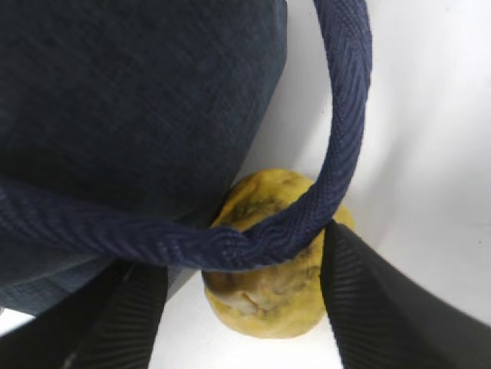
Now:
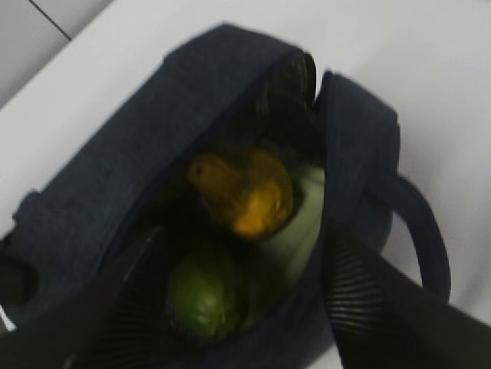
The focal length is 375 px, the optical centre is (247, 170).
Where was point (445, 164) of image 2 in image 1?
out of view
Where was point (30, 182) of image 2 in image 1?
out of view
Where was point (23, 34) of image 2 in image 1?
out of view
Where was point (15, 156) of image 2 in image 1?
out of view
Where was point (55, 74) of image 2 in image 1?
out of view
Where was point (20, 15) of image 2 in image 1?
out of view
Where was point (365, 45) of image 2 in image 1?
out of view
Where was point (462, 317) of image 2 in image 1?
on the gripper
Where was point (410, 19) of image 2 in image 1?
out of view
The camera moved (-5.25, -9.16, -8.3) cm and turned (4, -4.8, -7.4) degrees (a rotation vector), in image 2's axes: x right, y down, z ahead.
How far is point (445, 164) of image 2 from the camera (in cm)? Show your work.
Match in image 1: out of view, so can't triangulate
Estimated depth ≈ 32.9 cm
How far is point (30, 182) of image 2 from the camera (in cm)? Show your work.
Match in image 1: out of view, so can't triangulate
Estimated depth ≈ 54.7 cm
